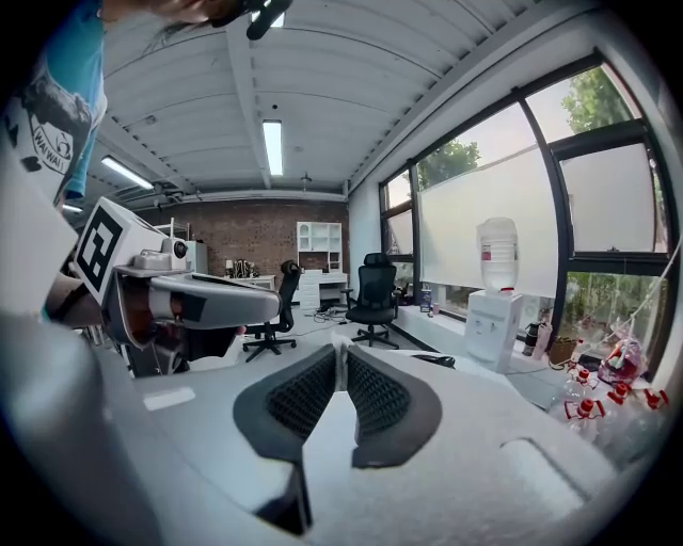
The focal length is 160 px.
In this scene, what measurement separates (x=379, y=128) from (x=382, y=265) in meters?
1.880

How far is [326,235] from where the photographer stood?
3.548 m

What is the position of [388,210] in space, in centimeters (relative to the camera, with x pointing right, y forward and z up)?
(84.5, 272.6, 104.9)

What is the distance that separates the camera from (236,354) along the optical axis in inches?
61.18

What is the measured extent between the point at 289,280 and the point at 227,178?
291.7cm

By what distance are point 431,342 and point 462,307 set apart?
1.811ft

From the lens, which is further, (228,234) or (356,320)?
(228,234)

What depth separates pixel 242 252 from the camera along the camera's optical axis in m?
3.255

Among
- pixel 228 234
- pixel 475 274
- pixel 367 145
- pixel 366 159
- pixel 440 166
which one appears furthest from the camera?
pixel 228 234

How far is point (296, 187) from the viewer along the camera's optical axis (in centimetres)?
349.4

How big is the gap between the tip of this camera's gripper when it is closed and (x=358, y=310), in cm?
178.9

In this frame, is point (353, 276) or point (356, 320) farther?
point (353, 276)

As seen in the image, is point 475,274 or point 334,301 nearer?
point 475,274

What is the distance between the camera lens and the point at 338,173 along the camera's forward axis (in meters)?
2.991

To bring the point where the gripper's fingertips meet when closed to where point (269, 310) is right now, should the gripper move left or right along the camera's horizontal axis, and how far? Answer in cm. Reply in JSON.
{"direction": "left", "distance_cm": 5.2}

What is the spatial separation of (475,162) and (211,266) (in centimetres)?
478.4

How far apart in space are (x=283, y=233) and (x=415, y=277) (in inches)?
112.40

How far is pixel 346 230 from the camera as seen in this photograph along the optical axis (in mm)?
3831

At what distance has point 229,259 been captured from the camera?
3180mm

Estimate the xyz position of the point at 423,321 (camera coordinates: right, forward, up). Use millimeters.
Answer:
(937, 1694, -603)

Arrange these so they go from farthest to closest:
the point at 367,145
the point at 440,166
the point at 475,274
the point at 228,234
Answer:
the point at 228,234 → the point at 367,145 → the point at 440,166 → the point at 475,274

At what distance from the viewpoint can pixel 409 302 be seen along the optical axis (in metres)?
2.199

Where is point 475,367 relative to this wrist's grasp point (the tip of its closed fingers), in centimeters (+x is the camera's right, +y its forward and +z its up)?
(47.2, 30.7, -28.9)

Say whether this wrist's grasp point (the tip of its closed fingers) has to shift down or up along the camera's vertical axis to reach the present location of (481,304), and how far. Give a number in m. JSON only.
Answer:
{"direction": "down", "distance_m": 0.168}

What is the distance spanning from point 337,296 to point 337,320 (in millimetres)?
958

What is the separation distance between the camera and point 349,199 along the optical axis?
3710mm

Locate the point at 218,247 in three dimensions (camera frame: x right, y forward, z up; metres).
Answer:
(-2.766, 3.090, 0.478)
